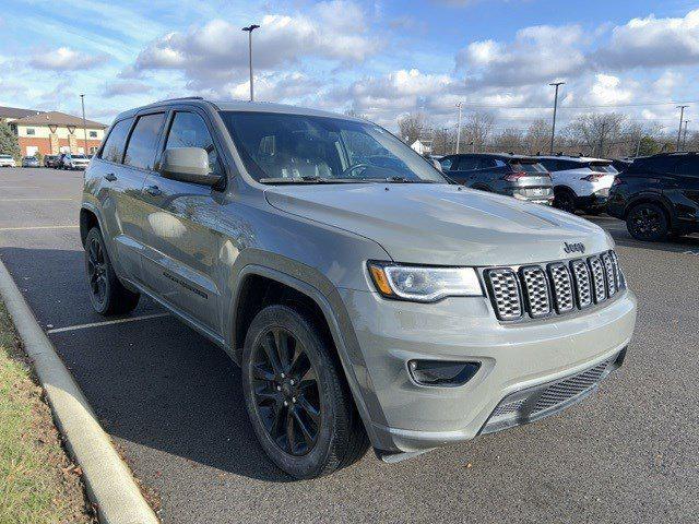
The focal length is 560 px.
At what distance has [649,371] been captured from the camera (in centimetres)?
420

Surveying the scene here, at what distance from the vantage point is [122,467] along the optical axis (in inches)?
107

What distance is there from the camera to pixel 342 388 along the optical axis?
2.42 m

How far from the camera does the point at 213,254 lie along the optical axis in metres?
3.17

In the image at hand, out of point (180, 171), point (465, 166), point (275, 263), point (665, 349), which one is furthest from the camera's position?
point (465, 166)

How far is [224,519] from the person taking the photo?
2.49 metres

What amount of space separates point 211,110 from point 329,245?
1706 mm

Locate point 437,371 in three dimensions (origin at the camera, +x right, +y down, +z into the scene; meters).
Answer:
(0.35, 0.43, 2.21)

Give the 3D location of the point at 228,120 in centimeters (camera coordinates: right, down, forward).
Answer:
(-76, -90, 353)

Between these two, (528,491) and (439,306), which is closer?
(439,306)

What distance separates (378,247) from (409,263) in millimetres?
144

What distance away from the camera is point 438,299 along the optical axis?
7.28ft

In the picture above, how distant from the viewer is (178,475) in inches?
110

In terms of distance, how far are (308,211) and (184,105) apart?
182 cm

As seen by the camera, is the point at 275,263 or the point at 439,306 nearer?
the point at 439,306

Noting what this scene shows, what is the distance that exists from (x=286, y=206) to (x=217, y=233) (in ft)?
1.81

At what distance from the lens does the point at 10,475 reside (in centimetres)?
254

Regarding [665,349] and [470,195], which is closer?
[470,195]

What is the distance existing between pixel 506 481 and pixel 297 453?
41.3 inches

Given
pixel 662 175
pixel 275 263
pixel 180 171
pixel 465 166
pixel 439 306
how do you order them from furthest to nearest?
1. pixel 465 166
2. pixel 662 175
3. pixel 180 171
4. pixel 275 263
5. pixel 439 306

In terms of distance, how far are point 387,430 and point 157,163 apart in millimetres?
2796

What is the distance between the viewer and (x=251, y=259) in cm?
281

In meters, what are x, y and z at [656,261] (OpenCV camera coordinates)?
(4.87, -0.01, 8.84)
